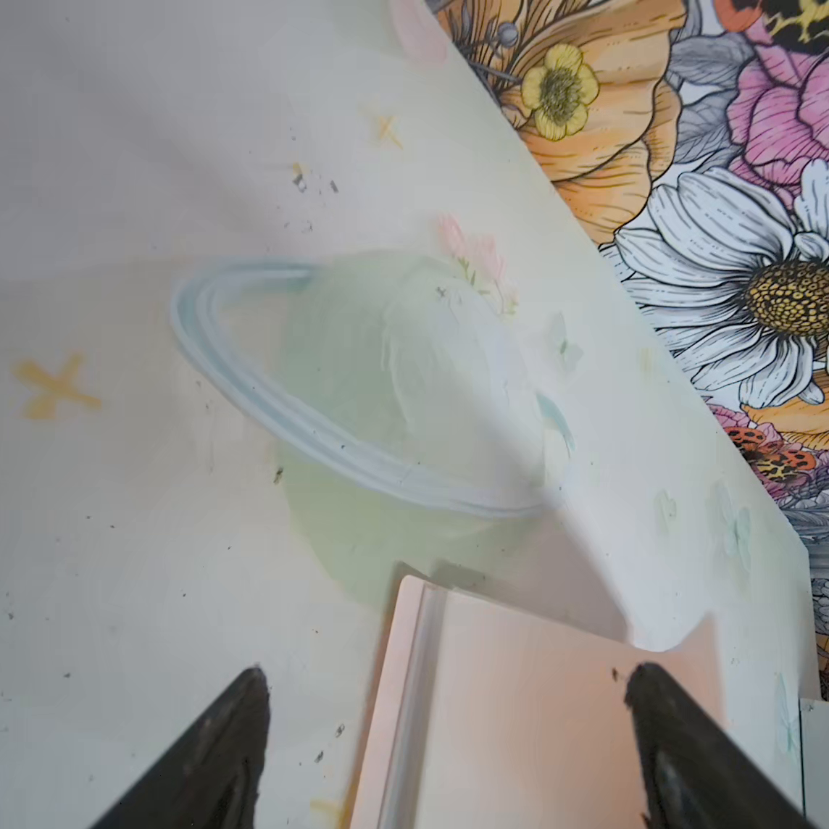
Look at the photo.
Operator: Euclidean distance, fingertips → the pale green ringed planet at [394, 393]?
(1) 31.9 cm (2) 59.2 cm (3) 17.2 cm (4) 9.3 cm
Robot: 3
